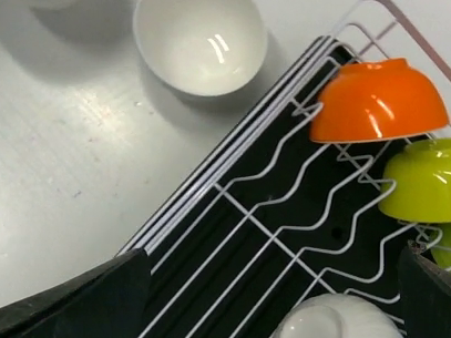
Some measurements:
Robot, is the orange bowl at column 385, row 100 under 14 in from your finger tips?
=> yes
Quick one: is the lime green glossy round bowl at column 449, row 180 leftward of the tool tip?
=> no
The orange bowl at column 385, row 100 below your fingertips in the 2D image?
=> no
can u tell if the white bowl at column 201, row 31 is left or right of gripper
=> left
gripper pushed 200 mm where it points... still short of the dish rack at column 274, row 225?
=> no
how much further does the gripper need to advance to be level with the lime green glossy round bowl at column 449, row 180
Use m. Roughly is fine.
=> 0.16 m
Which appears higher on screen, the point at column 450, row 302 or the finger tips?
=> the finger tips
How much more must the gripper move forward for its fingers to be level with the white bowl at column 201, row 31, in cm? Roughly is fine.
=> 31 cm
